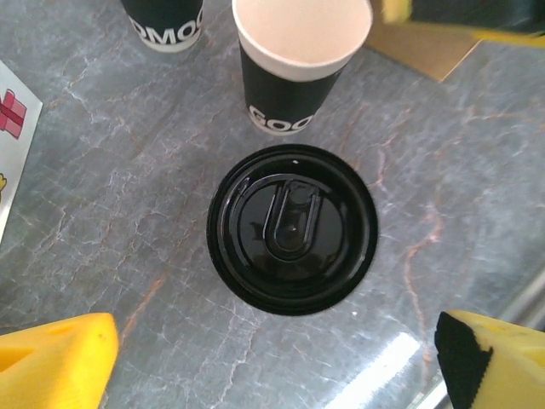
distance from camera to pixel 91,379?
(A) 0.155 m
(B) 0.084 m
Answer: B
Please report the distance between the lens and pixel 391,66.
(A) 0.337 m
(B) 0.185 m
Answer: A
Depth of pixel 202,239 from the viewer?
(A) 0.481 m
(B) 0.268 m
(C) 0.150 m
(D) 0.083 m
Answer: B
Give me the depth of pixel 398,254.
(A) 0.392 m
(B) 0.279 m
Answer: B
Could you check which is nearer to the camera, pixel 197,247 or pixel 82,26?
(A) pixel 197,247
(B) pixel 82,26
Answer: A
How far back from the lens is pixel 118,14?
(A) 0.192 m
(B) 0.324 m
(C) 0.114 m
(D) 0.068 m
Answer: B
